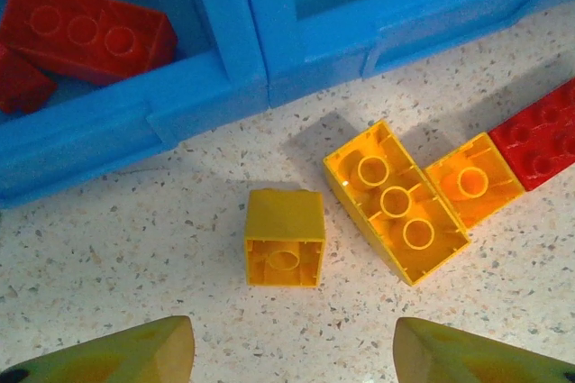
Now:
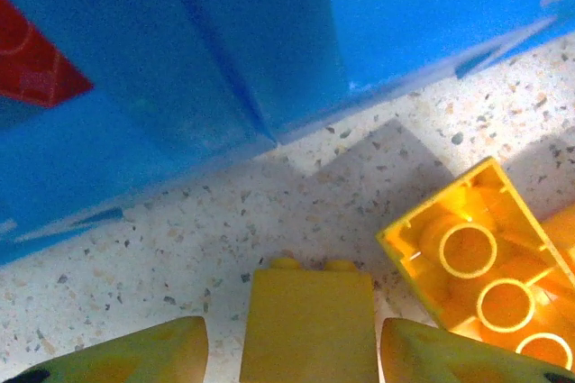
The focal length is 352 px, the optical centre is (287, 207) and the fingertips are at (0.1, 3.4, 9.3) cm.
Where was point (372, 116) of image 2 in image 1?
[321, 109]
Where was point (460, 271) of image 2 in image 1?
[370, 182]
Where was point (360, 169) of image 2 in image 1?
[315, 139]
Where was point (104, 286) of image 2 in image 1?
[144, 213]
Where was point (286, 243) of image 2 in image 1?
[268, 184]
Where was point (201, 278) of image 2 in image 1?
[212, 207]
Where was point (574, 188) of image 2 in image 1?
[439, 152]
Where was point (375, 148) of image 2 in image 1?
[323, 127]
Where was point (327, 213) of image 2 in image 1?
[295, 165]
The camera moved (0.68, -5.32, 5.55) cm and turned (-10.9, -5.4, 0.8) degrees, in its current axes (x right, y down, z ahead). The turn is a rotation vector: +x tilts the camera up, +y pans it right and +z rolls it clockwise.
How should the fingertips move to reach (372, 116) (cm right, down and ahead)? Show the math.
Same point in image 1: (321, 109)
Lens distortion: small
Without the rotation = (321, 109) rotated by (10.9, 5.4, -0.8) degrees = (357, 29)
Parallax in y = 29 - 116 = -87 px
Pixels from centre = 29 - 207 = -178 px
Depth = (focal length × move down - pixels from centre × move ahead) / parallax = (352 × (-5.32) - (-178) × 5.55) / (-87) = (-1872.64 - (-987.9)) / (-87) = -884.74 / (-87) = 10.2 cm
Right of the camera = (x - centre x) × depth / focal length = (372 - 287) × 10.2 / 352 = 2.5 cm
Down from the camera = (y - centre y) × depth / focal length = (116 - 207) × 10.2 / 352 = -2.6 cm
Offset = (right, down, depth) - fingertips = (2.5, -2.6, 10.2) - (0.1, 3.4, 9.3) = (2.4, -6.0, 0.9) cm
Between the fingers? no
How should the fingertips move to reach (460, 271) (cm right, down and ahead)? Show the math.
Same point in image 1: (370, 182)
Lens distortion: small
Without the rotation = (370, 182) rotated by (10.9, 5.4, -0.8) degrees = (409, 110)
Parallax in y = 110 - 271 = -161 px
Pixels from centre = 110 - 207 = -97 px
Depth = (focal length × move down - pixels from centre × move ahead) / parallax = (352 × (-5.32) - (-97) × 5.55) / (-161) = (-1872.64 - (-538.35)) / (-161) = -1334.29 / (-161) = 8.3 cm
Right of the camera = (x - centre x) × depth / focal length = (460 - 287) × 8.3 / 352 = 4.1 cm
Down from the camera = (y - centre y) × depth / focal length = (271 - 207) × 8.3 / 352 = 1.5 cm
Offset = (right, down, depth) - fingertips = (4.1, 1.5, 8.3) - (0.1, 3.4, 9.3) = (4.0, -1.9, -1.0) cm
Between the fingers? no
